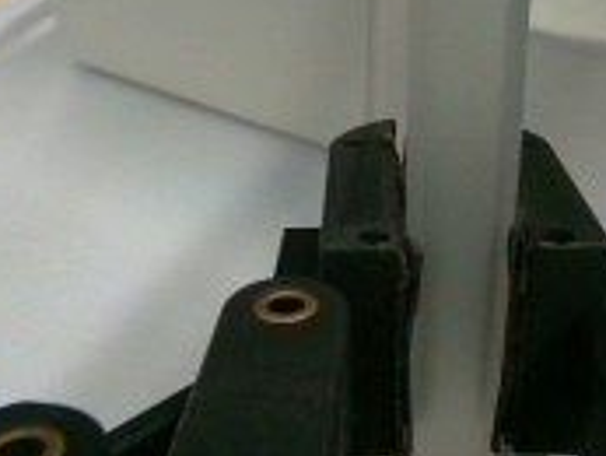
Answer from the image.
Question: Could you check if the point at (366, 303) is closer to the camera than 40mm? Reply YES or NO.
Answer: NO

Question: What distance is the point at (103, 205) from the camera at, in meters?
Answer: The point at (103, 205) sits about 0.32m away.

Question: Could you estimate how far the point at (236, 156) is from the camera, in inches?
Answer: It's 13in away.

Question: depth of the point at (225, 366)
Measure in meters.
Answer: It's 0.07m away.

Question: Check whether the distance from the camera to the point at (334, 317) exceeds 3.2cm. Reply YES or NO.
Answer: YES

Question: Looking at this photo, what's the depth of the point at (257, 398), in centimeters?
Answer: It's 6cm away.

